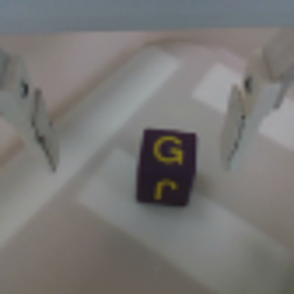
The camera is 0.221 m above the table.
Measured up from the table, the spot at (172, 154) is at 0.036 m.
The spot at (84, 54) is 0.015 m above the table.
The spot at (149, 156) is 0.036 m above the table.
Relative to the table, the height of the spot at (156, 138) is 0.036 m.
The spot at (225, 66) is 0.000 m above the table.
